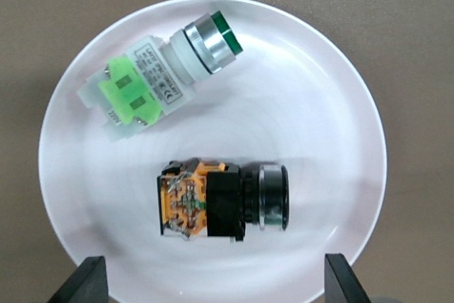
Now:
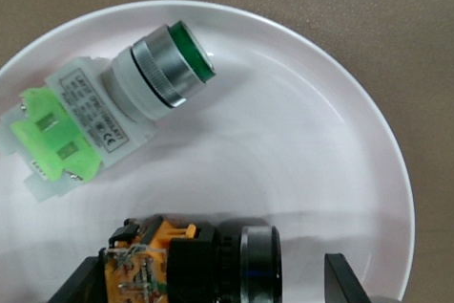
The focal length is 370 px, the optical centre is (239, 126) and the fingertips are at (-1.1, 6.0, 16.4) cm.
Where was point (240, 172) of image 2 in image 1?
[258, 126]
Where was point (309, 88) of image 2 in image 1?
[312, 63]
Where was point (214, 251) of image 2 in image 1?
[239, 181]
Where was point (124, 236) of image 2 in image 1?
[172, 169]
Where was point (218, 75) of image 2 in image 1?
[244, 52]
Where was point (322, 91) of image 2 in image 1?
[322, 66]
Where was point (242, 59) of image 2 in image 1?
[262, 40]
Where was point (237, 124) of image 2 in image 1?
[257, 90]
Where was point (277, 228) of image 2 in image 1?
[285, 167]
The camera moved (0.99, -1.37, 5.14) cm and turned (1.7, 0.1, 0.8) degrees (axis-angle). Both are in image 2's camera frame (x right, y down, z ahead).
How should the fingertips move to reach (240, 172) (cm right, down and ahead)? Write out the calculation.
Same point in image 1: (258, 126)
Lens distortion: small
With the camera's turn undone = (258, 126) rotated by (-1.7, -0.1, -0.8) degrees = (257, 137)
Disparity in y = 137 - 172 = -35 px
Pixels from centre = 137 - 126 = 11 px
Depth = (focal length * move down - pixels from centre * move ahead) / disparity = (370 * (-1.37) - 11 * 5.14) / (-35) = (-506.9 - 56.54) / (-35) = -563.44 / (-35) = 16.1 cm
Right of the camera = (x - centre x) * depth / focal length = (240 - 239) * 16.1 / 370 = 0.0 cm
Down from the camera = (y - centre y) * depth / focal length = (172 - 126) * 16.1 / 370 = 2.0 cm
Offset = (right, down, depth) - fingertips = (0.0, 2.0, 16.1) - (-1.1, 6.0, 16.4) = (1.1, -4.0, -0.3) cm
Between the fingers? no
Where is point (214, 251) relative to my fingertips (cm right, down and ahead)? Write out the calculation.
Same point in image 1: (239, 181)
Lens distortion: small
With the camera's turn undone = (239, 181) rotated by (-1.7, -0.1, -0.8) degrees = (239, 192)
Disparity in y = 192 - 251 = -59 px
Pixels from centre = 192 - 126 = 66 px
Depth = (focal length * move down - pixels from centre * move ahead) / disparity = (370 * (-1.37) - 66 * 5.14) / (-59) = (-506.9 - 339.24) / (-59) = -846.14 / (-59) = 14.3 cm
Right of the camera = (x - centre x) * depth / focal length = (214 - 239) * 14.3 / 370 = -1.0 cm
Down from the camera = (y - centre y) * depth / focal length = (251 - 126) * 14.3 / 370 = 4.8 cm
Offset = (right, down, depth) - fingertips = (-1.0, 4.8, 14.3) - (-1.1, 6.0, 16.4) = (0.1, -1.2, -2.1) cm
Between the fingers? maybe
